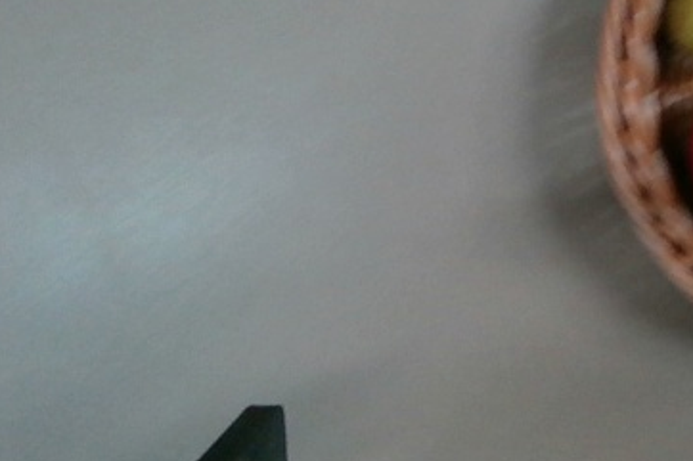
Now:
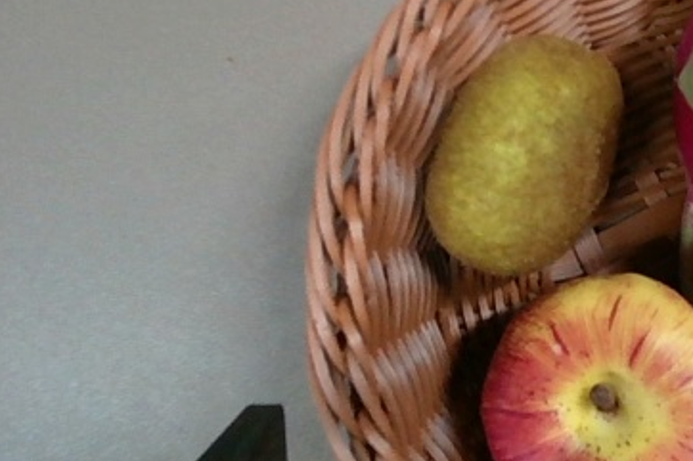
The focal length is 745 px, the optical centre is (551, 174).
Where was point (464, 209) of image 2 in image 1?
out of view
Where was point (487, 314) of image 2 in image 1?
[682, 96]
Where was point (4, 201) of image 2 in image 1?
out of view
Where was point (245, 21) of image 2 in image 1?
out of view
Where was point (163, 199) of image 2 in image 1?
out of view
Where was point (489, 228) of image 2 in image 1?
out of view
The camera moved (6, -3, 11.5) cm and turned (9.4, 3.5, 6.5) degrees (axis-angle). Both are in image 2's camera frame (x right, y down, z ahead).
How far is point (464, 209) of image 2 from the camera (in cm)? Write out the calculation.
Match in image 1: out of view, so can't triangulate
Depth by eye ≈ 19.4 cm
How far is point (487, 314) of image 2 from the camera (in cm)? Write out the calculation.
Match in image 1: (682, 96)
Lens distortion: small
Corrected for the turn = (682, 96) rotated by (-9.4, -3.5, -6.5) degrees = (632, 207)
Parallax in x = 632 − 487 = 145 px
Pixels from centre = 632 − 551 = 81 px
Depth = (focal length × move right − pixels from centre × move ahead) / parallax = (745 × 6 − 81 × 11.5) / 145 = (4470 − 931.5) / 145 = 3538.5 / 145 = 24.4 cm
